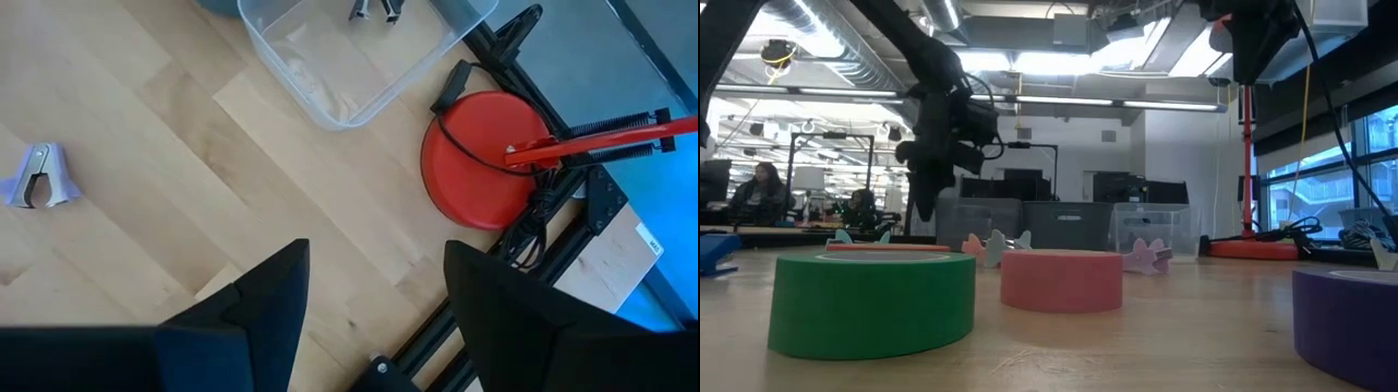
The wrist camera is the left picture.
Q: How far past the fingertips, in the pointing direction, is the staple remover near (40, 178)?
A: The staple remover near (40, 178): 7.2 inches.
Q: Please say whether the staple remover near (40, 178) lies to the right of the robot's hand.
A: no
